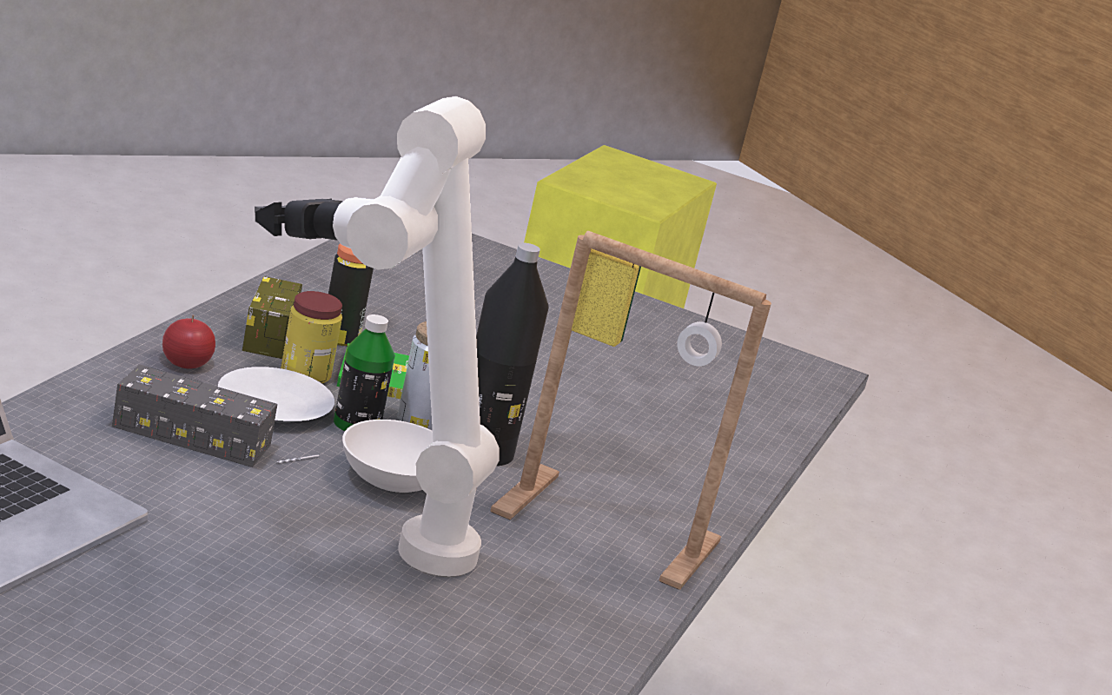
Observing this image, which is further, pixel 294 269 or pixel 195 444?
pixel 294 269

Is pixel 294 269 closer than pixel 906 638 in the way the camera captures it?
Yes

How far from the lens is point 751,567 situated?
4.22 m

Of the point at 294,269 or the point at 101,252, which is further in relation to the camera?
the point at 101,252

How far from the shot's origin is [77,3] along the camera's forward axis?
17.991ft

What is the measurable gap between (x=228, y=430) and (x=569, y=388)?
63.6 centimetres

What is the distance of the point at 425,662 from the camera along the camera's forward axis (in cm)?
207.2

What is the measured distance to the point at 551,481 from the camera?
2.53 m

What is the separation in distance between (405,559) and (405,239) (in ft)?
1.44

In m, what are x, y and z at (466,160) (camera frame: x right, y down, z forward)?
(-0.102, -0.215, 2.109)

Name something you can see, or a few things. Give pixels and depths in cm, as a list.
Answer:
- jar (313,335): 260.8 cm

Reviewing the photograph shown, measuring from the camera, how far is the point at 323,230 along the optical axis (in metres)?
2.13

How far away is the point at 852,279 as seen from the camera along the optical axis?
620.5 cm

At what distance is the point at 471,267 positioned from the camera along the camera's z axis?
2.15 meters

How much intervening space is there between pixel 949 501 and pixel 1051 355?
4.460 ft

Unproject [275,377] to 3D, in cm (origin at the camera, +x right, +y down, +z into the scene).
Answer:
(-39.9, 4.3, 261.8)

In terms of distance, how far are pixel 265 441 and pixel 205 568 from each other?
0.30 metres

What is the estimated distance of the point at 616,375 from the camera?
291.5 cm
